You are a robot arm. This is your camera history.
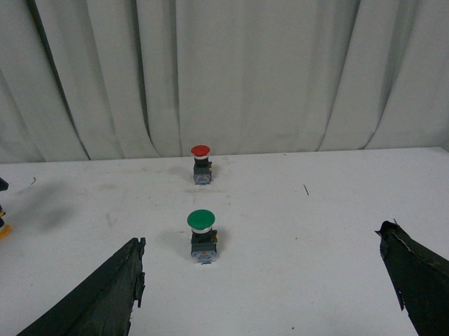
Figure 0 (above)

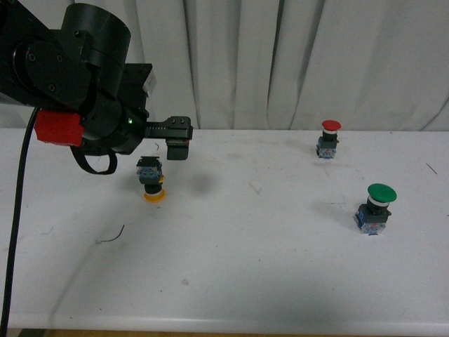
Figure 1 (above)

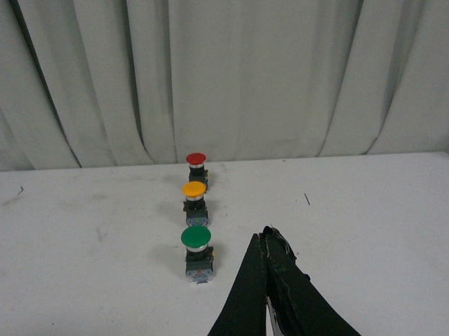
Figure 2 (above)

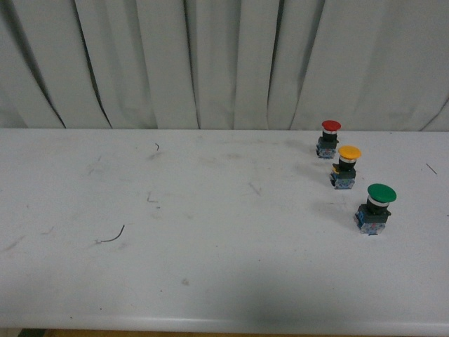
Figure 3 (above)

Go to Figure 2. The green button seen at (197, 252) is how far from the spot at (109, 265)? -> About 15.4 centimetres.
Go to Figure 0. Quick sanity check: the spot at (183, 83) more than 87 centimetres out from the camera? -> No.
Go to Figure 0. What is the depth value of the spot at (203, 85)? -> About 61.1 centimetres.
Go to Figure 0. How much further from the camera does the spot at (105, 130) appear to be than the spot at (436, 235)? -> About 20.7 centimetres.
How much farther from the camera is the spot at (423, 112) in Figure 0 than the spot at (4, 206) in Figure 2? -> 8.8 centimetres.
